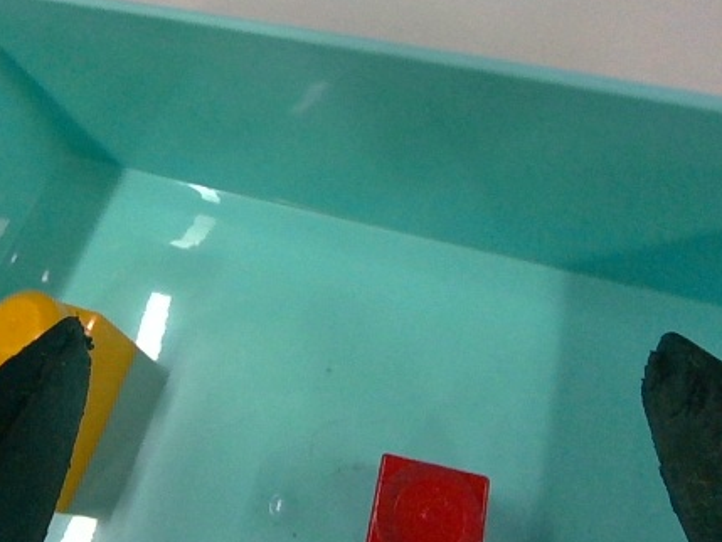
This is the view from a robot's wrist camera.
Prompt: Need to know: does aligning with the red block require a leftward move of the jaws? True or false?
Response: False.

Prompt: How much up-down offset separates the red block from the TCP's approach line in the tool frame?
Response: Down by 9 cm.

Prompt: How much further along its pointing direction must the tool tip go to reach the level of the red block?
Response: 3 cm.

